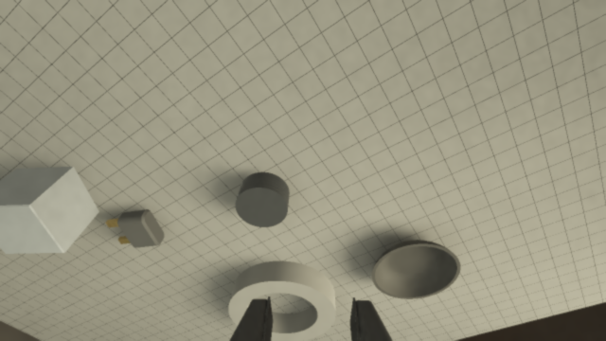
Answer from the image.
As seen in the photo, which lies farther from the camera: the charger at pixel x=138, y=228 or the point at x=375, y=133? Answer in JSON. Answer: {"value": "charger at pixel x=138, y=228"}
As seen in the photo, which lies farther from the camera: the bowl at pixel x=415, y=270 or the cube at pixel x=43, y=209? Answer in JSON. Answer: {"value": "bowl"}
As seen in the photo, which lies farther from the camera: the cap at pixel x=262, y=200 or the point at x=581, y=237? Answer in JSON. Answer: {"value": "point at x=581, y=237"}
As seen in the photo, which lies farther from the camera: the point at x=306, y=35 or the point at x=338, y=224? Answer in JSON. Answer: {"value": "point at x=338, y=224"}
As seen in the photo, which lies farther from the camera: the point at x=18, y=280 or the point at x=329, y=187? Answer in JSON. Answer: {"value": "point at x=18, y=280"}
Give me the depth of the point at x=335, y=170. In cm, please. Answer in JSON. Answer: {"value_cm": 25.5}
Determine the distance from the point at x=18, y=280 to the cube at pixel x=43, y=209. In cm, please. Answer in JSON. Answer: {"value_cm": 20.4}
